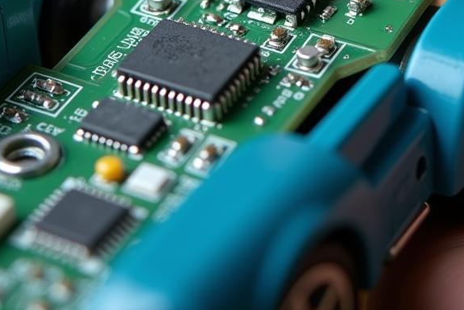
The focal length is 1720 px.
how big is the electronic component at (188,69) lengthwise
I need it in millimetres. 15 mm
How far away from the viewer does the electronic component at (188,69) sit, in millimetres? 185 mm
What's the range from the camera to the white component at (149,181), in millimetres? 176 mm
